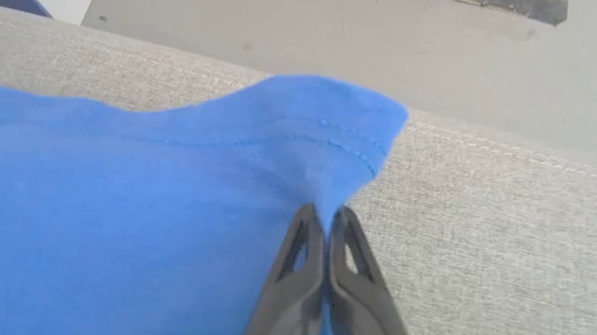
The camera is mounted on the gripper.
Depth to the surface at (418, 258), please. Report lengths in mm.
The camera is 198 mm from the surface at (418, 258).

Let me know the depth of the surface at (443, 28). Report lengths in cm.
About 66.8 cm from the camera.

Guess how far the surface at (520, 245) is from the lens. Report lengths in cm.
20.5 cm, roughly.

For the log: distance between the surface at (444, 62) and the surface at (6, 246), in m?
Looks like 0.613 m.

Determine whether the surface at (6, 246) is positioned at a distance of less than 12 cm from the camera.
no

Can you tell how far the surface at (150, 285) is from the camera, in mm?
182 mm, roughly.

